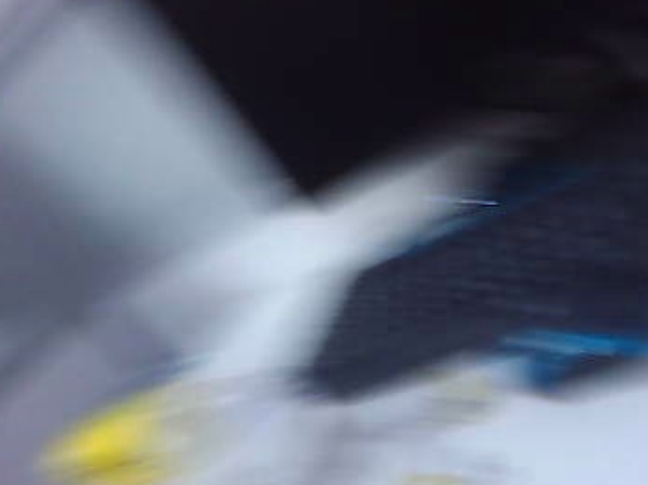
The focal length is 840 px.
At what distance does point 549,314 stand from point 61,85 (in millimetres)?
679

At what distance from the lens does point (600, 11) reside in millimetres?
474

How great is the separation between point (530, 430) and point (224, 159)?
1.788 ft

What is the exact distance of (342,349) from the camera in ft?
1.850

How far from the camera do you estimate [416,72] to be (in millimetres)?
562

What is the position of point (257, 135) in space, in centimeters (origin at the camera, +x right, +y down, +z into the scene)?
(-5.2, -8.4, 67.1)

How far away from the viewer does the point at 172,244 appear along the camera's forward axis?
96.2cm

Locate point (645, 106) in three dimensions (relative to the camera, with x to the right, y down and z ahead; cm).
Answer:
(21.7, -9.3, 54.8)

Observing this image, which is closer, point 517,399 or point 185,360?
point 517,399

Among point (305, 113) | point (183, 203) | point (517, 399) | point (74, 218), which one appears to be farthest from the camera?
point (74, 218)

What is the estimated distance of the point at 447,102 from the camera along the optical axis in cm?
56.4

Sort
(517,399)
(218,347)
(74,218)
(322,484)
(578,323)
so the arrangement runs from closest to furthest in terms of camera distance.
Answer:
(578,323), (517,399), (322,484), (218,347), (74,218)

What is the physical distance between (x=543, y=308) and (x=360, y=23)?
0.858ft

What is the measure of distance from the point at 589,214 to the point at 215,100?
326mm

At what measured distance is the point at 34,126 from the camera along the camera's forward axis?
976 millimetres

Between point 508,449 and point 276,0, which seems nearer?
point 508,449

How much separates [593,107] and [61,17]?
20.98 inches

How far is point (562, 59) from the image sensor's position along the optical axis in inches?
19.81

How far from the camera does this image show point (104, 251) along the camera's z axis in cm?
105.5

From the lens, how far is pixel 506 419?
40.4 cm

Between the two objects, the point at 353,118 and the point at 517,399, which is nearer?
the point at 517,399

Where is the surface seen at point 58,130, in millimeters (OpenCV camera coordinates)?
(-286, -123, 960)

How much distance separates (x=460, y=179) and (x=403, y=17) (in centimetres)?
20.1
